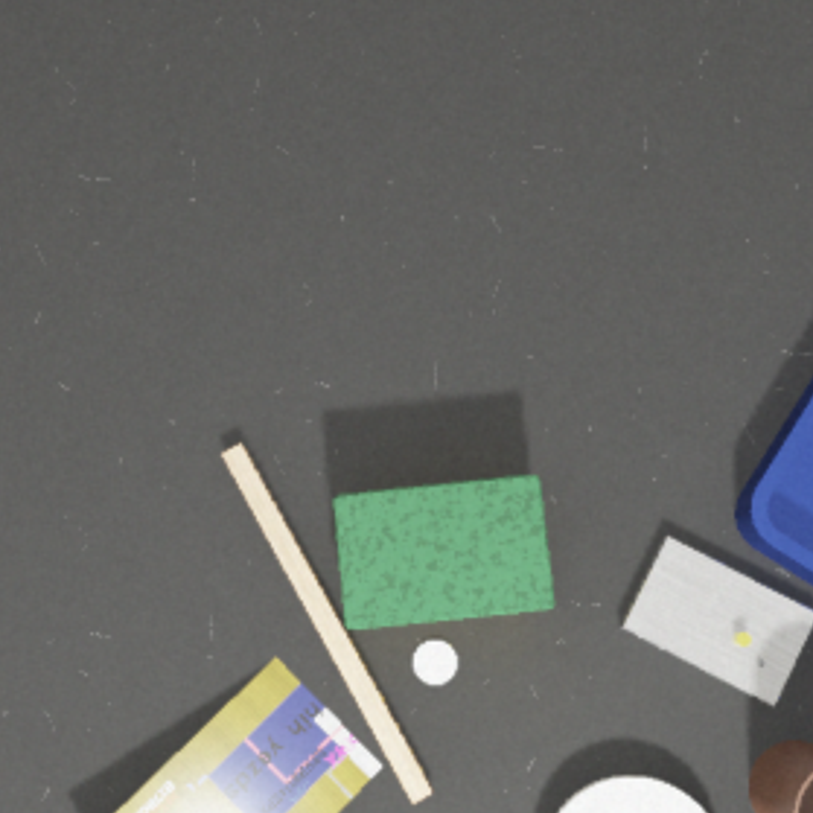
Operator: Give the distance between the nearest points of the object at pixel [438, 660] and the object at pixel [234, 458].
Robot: ~2 cm
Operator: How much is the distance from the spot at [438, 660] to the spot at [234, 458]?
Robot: ~13 cm
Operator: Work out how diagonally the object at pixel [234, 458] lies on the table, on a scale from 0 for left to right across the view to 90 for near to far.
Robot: ~61 deg
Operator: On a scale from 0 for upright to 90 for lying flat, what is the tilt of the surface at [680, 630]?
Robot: ~89 deg
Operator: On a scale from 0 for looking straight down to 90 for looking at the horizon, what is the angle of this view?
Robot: ~11 deg
